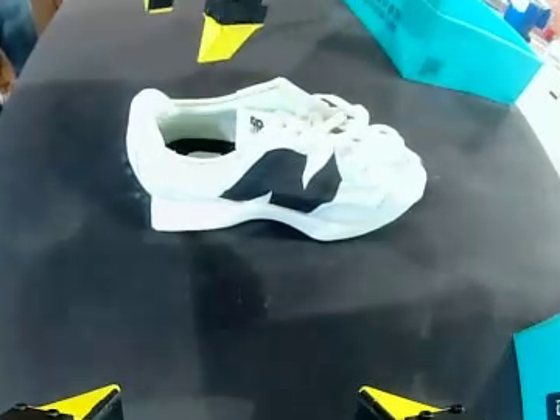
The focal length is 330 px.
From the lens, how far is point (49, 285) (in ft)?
0.832

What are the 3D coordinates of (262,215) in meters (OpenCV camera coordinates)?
(-0.016, 0.005, 0.304)

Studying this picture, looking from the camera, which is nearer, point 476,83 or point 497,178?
point 497,178

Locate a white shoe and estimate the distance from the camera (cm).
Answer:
(273,171), 25.6 cm

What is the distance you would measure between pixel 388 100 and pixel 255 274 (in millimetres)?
332

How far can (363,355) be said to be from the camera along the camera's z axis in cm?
26.8

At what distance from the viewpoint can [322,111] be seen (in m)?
0.266

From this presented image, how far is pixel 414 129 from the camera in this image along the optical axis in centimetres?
42.9

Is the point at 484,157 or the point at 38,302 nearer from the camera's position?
the point at 38,302

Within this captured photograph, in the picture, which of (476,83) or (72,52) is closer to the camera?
(72,52)

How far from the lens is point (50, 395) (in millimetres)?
202

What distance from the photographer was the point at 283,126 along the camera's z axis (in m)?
0.246

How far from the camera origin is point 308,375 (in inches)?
9.95

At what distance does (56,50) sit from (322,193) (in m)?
0.548

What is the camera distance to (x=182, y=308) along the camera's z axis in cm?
26.5

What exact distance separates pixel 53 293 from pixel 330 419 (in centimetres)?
28.4

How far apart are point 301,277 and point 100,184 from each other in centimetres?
23.3

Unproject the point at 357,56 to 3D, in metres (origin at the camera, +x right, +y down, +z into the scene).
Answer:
(0.133, -0.262, 0.502)
